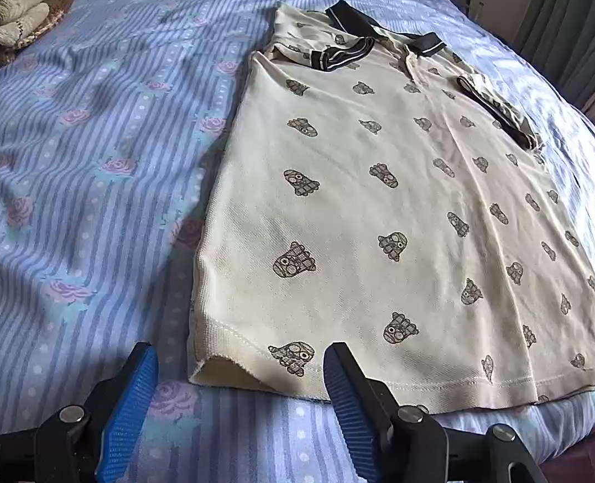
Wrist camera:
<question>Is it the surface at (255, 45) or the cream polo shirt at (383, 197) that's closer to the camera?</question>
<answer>The cream polo shirt at (383, 197) is in front.</answer>
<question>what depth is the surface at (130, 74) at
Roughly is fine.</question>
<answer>Around 0.23 meters.</answer>
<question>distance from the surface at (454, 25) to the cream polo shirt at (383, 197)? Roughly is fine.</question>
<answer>That's roughly 1.00 meters.</answer>
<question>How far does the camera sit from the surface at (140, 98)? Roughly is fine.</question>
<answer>Around 0.21 meters.</answer>
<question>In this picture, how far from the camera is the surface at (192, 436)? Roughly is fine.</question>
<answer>I'd estimate 0.10 meters.</answer>
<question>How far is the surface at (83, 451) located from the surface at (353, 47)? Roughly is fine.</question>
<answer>It's about 0.41 meters.</answer>
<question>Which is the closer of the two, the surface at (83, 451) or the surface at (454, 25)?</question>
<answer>The surface at (83, 451) is the nearer one.</answer>
